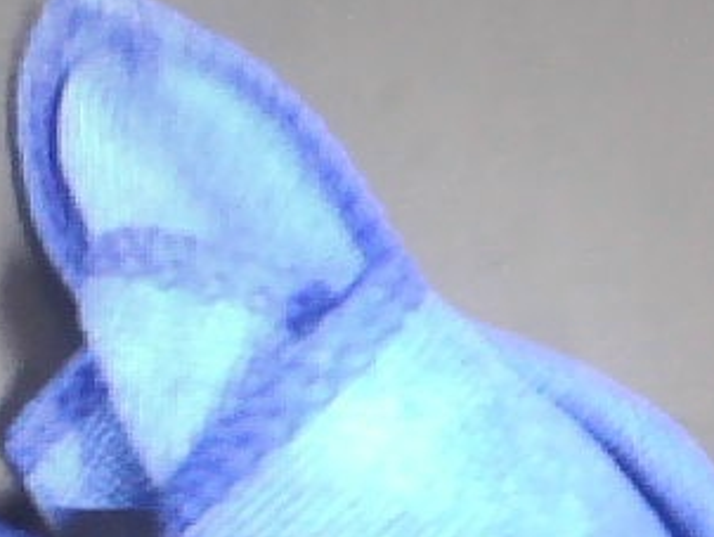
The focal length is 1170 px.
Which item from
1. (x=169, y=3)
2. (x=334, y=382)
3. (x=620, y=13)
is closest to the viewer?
(x=334, y=382)

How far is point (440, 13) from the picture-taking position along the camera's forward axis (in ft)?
0.608

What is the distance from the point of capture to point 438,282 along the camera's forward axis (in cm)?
17.8

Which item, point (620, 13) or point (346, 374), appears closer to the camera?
point (346, 374)

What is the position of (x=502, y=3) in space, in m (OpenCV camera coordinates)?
(0.023, -0.043, 0.189)

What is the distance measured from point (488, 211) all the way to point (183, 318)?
6.5 centimetres

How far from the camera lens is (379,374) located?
0.423ft

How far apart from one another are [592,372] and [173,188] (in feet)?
0.240

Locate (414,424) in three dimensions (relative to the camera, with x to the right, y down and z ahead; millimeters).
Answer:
(6, 17, 129)

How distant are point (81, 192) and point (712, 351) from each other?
0.104 m

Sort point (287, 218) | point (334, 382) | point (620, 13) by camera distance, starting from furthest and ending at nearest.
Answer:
point (620, 13)
point (287, 218)
point (334, 382)

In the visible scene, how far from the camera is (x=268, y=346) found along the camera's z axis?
13.3cm

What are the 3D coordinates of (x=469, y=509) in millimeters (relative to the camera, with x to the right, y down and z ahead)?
(12, 26, 127)

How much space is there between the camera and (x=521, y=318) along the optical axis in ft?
0.593

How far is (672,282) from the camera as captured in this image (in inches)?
7.47

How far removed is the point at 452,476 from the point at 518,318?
0.057 meters

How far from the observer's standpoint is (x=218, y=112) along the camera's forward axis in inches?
6.13

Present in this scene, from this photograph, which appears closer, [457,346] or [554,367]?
[457,346]

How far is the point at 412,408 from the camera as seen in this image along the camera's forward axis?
129 mm

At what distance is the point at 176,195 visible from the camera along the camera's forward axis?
148 mm

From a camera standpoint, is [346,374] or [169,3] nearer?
[346,374]

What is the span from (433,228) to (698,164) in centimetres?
5.0
